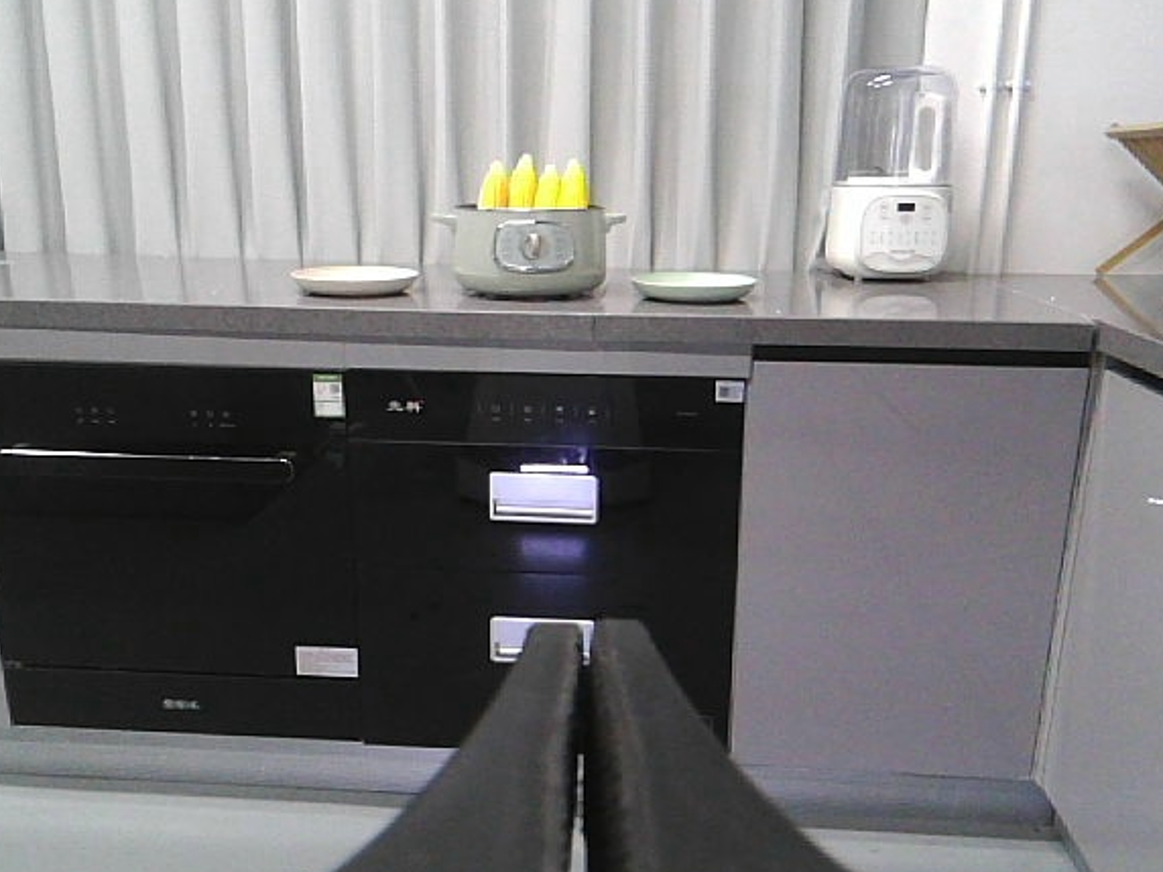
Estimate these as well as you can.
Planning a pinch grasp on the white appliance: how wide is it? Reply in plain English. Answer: Best guess: 0.20 meters.
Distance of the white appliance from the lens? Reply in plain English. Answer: About 1.75 meters from the camera.
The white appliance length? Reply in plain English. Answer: Around 0.36 meters, longest side.
